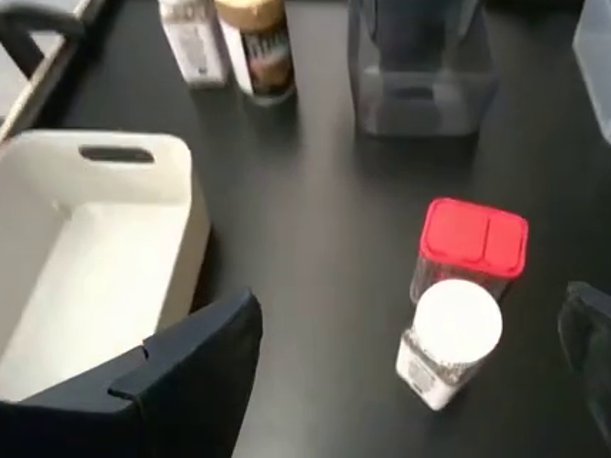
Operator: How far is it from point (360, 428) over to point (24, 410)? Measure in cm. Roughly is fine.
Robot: Roughly 29 cm
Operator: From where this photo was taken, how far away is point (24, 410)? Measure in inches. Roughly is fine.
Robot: Roughly 2 in
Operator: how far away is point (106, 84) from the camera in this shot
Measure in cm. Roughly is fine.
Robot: Roughly 51 cm
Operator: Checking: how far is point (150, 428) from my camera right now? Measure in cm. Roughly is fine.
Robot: Roughly 6 cm
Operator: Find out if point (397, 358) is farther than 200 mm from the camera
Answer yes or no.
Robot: Yes
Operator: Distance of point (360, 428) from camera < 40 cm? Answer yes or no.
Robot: Yes
